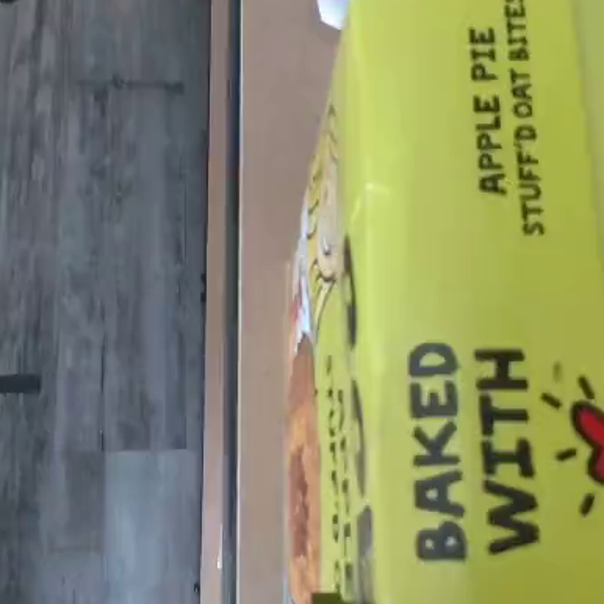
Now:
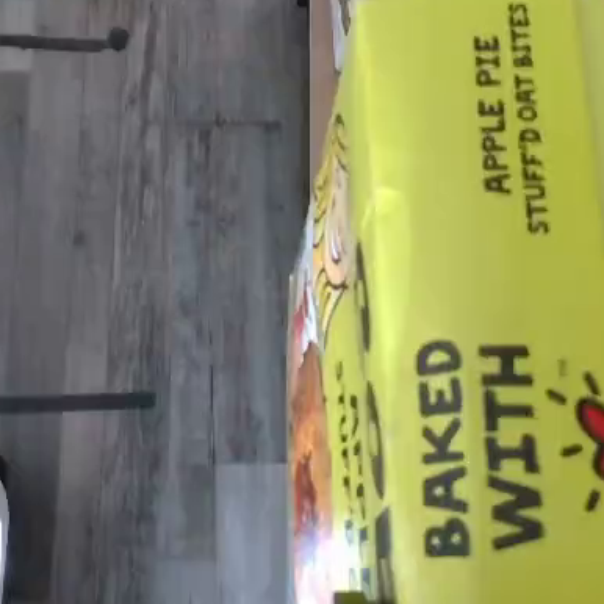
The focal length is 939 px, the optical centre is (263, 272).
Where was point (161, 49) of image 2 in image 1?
[55, 2]
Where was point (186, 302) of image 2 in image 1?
[77, 277]
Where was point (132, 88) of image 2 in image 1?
[22, 44]
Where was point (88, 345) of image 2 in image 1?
out of view
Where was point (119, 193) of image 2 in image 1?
[6, 158]
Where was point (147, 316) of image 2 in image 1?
[34, 293]
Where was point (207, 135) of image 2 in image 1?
[103, 96]
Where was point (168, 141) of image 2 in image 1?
[60, 103]
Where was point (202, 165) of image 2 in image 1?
[97, 129]
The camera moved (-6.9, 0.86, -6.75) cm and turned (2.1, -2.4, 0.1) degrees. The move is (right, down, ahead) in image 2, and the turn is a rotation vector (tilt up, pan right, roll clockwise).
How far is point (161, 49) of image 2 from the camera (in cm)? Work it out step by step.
Match in image 1: (55, 2)
Lens distortion: small
With the camera's turn undone = (55, 2) rotated by (-2.1, 2.4, -0.1) degrees = (97, 41)
Disparity in x = 97 − 161 = -64 px
Pixels from centre = 97 − 263 = -166 px
Depth = (focal length × move right − pixels from centre × move ahead) / disparity = (939 × (-6.9) − (-166) × (-6.75)) / (-64) = (-6479.1 − 1120.5) / (-64) = -7599.6 / (-64) = 118.7 cm
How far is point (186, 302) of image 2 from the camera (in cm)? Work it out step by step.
Match in image 1: (77, 277)
Lens distortion: small
With the camera's turn undone = (77, 277) rotated by (-2.1, 2.4, -0.1) degrees = (117, 312)
Disparity in x = 117 − 186 = -69 px
Pixels from centre = 117 − 263 = -146 px
Depth = (focal length × move right − pixels from centre × move ahead) / disparity = (939 × (-6.9) − (-146) × (-6.75)) / (-69) = (-6479.1 − 985.5) / (-69) = -7464.6 / (-69) = 108.2 cm
